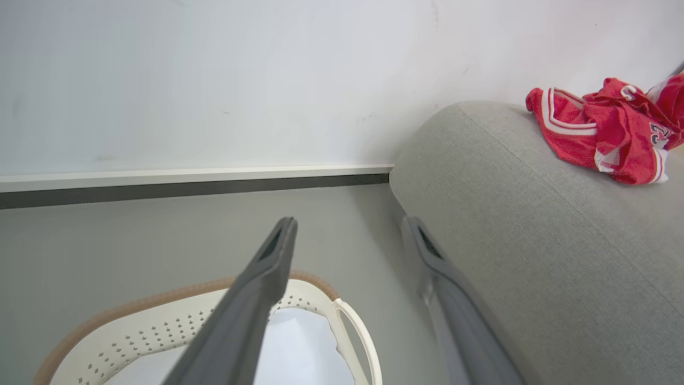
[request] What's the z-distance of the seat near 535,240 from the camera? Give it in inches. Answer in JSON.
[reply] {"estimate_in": 13.8}
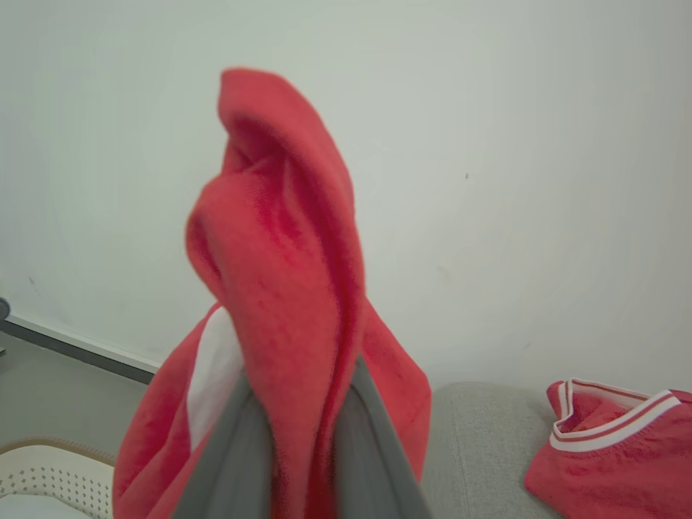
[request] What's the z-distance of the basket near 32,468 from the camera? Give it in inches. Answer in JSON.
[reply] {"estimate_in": 16.8}
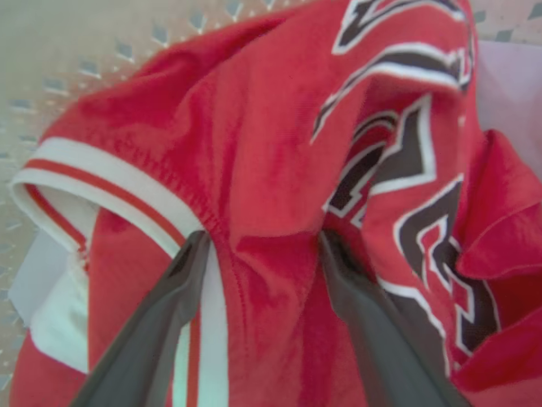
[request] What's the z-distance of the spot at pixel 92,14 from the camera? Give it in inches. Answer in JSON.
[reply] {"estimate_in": 7.0}
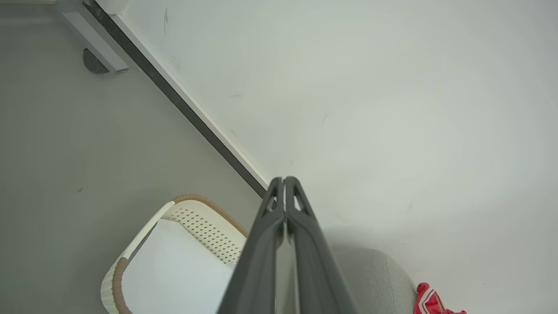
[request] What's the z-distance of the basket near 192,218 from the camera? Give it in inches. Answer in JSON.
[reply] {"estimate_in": 18.5}
